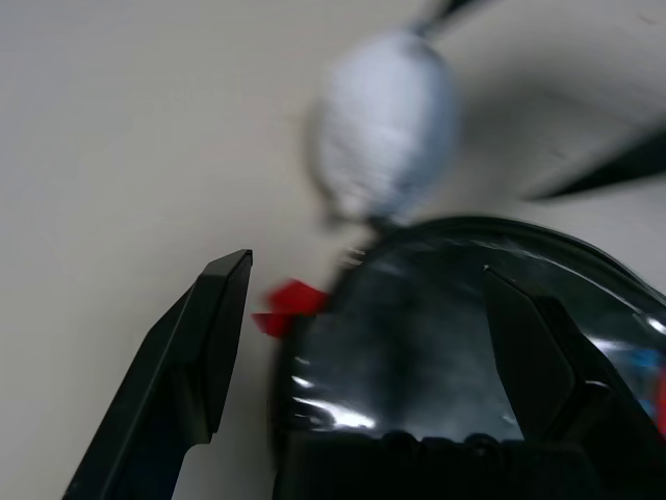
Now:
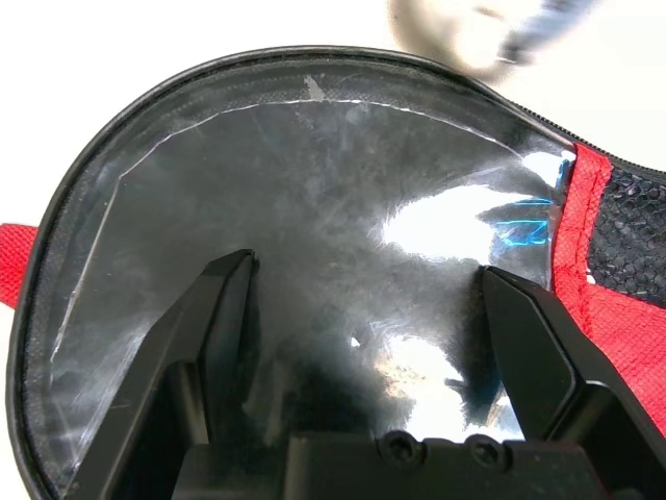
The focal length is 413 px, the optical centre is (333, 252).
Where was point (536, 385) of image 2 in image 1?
on the gripper
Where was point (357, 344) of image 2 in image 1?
hidden
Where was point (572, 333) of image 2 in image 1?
on the gripper
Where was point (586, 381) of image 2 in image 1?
on the gripper
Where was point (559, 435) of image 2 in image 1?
on the gripper
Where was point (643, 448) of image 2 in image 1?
on the gripper
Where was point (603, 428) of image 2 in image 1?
on the gripper
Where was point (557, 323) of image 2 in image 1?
on the gripper
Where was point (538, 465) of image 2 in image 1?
on the gripper
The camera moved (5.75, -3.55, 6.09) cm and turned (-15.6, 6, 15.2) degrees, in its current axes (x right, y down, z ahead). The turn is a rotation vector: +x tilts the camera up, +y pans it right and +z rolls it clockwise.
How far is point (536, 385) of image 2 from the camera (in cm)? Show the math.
Match in image 1: it moves with the camera, so can't triangulate
Depth ≈ 9.0 cm
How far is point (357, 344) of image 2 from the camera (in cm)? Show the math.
Match in image 1: hidden, so can't triangulate
Depth ≈ 11.9 cm
